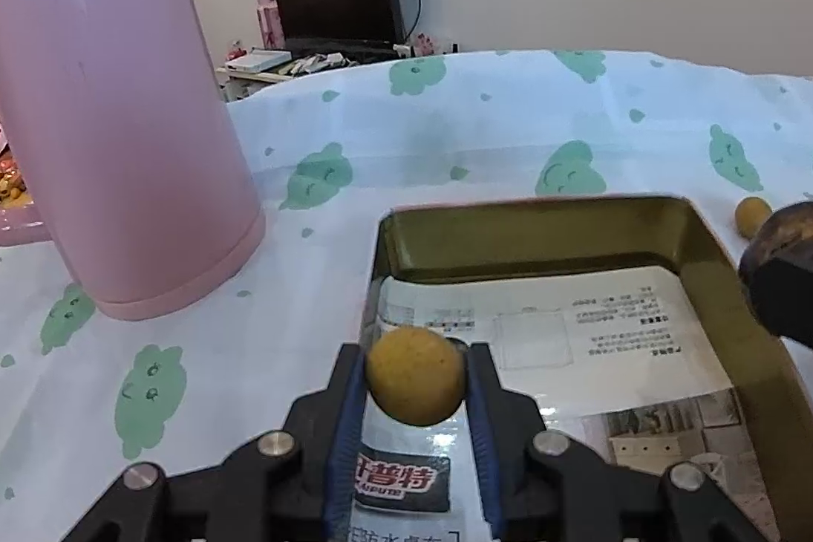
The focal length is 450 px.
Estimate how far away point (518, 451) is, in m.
0.08
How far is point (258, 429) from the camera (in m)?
0.17
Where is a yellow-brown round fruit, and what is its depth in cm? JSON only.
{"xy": [413, 366], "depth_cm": 10.6}
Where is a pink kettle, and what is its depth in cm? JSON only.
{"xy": [79, 11], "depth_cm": 14.2}
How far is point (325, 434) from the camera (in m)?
0.08
